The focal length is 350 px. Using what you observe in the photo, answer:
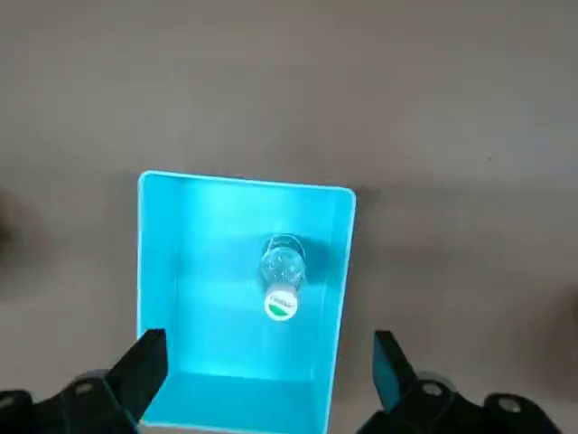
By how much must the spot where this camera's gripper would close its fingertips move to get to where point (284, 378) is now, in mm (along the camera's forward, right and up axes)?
(376, 0, -187)

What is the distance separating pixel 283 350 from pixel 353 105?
1.188 ft

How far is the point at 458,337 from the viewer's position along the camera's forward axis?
1.692 feet

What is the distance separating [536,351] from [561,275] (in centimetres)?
12.0

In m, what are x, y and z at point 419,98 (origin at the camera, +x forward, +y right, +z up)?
(0.453, 0.168, 0.161)

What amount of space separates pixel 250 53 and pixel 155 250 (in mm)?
274

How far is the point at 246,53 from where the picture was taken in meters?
0.445

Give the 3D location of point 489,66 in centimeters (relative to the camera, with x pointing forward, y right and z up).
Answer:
(44.5, 25.6, 19.9)

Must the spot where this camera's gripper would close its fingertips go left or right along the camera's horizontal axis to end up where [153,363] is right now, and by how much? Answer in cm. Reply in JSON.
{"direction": "left", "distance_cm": 4.2}

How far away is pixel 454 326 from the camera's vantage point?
1.681 feet

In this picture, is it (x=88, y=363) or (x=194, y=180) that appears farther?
(x=88, y=363)

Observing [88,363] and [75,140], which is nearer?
[75,140]

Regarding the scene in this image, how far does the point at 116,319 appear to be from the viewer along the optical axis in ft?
1.688

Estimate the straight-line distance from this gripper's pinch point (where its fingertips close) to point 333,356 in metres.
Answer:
0.291

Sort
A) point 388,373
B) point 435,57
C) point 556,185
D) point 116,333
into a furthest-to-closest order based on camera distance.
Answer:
1. point 116,333
2. point 556,185
3. point 435,57
4. point 388,373

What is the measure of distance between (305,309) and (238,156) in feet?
0.775

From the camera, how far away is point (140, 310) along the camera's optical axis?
0.405 m

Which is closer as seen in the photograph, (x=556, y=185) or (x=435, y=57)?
(x=435, y=57)

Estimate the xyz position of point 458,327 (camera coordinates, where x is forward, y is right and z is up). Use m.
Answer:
(0.513, 0.247, -0.156)

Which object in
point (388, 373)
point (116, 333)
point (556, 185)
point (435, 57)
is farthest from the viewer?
point (116, 333)

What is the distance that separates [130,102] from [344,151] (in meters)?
0.289

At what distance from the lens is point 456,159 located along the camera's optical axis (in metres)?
0.468

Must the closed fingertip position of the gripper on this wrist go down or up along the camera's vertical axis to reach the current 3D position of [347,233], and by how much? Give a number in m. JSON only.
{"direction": "up", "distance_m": 0.038}

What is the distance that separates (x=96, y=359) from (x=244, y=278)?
0.867 ft

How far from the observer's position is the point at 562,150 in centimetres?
46.4

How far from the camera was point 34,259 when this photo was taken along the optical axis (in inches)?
19.66

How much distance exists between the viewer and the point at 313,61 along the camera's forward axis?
0.447 m
